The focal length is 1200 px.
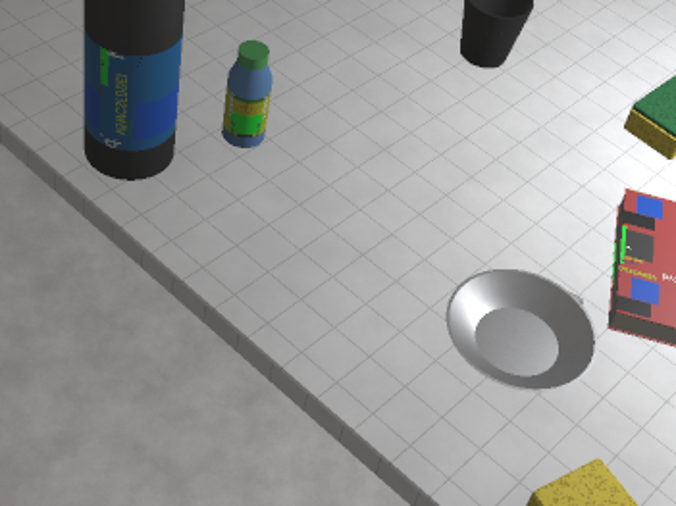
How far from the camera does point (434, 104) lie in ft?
4.304

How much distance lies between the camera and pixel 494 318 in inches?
43.76

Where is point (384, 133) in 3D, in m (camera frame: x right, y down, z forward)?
(0.049, -0.127, 1.267)

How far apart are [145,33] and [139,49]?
0.017m

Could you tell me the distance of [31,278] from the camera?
1.836 m

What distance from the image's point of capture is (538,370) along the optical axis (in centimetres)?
107.8

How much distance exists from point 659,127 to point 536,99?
0.142m

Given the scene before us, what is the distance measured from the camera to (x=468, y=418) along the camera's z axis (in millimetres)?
1036

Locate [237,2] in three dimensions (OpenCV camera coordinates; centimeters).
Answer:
(-11.6, -29.1, 138.1)

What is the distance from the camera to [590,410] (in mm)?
1061

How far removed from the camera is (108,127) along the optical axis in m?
1.118

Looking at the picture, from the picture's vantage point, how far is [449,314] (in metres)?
1.081

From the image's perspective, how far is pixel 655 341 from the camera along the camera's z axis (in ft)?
3.697

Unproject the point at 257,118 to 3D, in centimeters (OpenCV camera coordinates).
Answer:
(-8.1, -13.5, 119.3)
